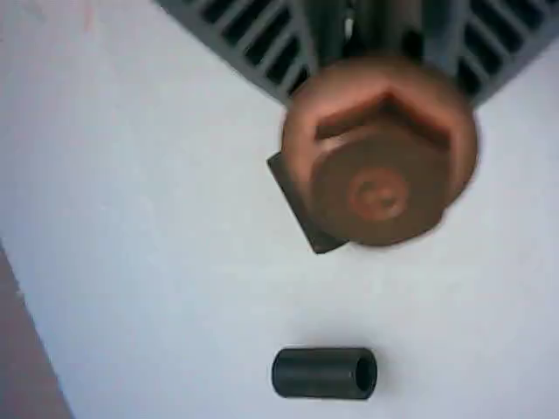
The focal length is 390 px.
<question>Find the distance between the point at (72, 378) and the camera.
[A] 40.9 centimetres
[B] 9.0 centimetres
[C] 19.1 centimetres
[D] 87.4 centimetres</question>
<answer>C</answer>
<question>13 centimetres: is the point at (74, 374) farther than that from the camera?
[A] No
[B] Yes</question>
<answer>B</answer>
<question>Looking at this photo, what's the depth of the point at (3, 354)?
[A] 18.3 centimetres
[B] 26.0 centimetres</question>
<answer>A</answer>
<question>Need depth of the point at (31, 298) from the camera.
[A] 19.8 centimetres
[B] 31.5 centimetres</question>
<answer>A</answer>
